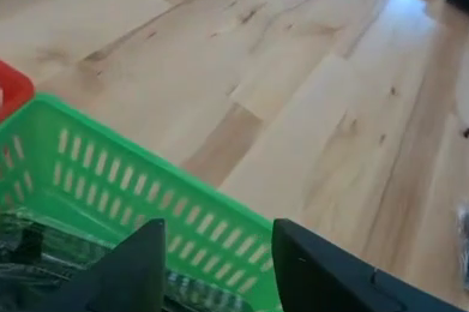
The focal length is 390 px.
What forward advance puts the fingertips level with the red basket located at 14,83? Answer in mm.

79

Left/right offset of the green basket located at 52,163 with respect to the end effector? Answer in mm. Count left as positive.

78

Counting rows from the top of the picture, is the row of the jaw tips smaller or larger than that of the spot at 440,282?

smaller

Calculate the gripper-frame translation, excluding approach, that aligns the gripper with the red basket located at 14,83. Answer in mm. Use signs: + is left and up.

(89, 31)

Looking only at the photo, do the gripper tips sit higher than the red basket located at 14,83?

no

